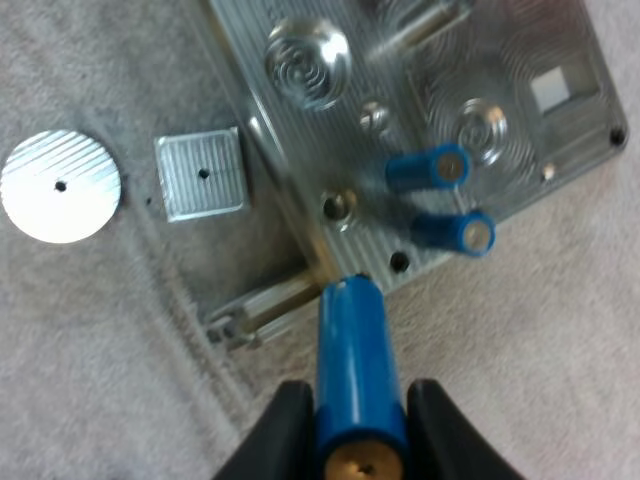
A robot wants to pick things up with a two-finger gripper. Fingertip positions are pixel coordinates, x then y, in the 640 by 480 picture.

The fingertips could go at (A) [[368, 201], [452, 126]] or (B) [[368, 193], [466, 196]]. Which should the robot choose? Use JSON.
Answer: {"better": "A", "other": "blocked"}

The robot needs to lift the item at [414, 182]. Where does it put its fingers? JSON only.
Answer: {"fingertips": [[391, 146], [442, 197]]}

